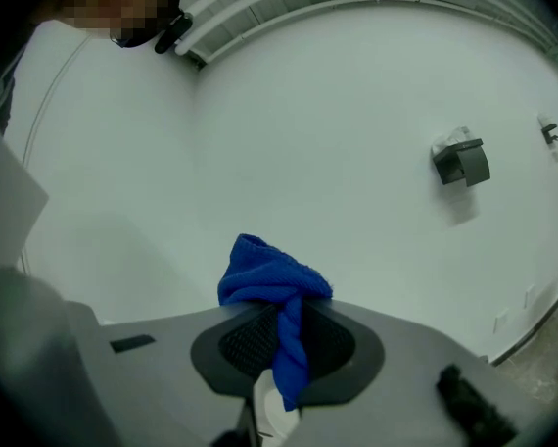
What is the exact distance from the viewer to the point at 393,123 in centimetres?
38.1

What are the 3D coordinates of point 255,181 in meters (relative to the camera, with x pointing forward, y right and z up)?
(0.600, -0.097, 0.173)

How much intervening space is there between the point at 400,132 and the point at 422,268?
47.0 cm

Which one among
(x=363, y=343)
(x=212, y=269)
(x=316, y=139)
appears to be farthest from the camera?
(x=212, y=269)

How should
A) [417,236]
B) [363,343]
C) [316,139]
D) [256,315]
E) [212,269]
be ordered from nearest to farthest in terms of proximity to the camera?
[363,343] < [256,315] < [417,236] < [316,139] < [212,269]

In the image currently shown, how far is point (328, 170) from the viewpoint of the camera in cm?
48.3

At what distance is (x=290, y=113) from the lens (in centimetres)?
54.3

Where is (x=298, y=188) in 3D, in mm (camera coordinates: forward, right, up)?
(528, 69, 128)

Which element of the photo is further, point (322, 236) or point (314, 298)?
point (322, 236)

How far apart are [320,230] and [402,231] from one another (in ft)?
0.90

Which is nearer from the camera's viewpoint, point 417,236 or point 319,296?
point 319,296

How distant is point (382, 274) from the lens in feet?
1.33

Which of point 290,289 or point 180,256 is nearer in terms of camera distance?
point 290,289

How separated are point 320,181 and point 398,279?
0.43 meters

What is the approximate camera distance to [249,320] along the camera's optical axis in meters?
0.07

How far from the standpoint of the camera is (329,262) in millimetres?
480

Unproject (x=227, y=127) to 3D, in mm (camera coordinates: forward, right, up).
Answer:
(685, -278, 502)

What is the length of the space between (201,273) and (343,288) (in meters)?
0.63

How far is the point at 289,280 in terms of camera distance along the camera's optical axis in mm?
97

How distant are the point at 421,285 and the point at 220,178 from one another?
92.6cm

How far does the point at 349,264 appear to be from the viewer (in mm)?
451

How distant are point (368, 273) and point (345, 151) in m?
0.42

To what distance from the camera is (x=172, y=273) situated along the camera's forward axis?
0.55m
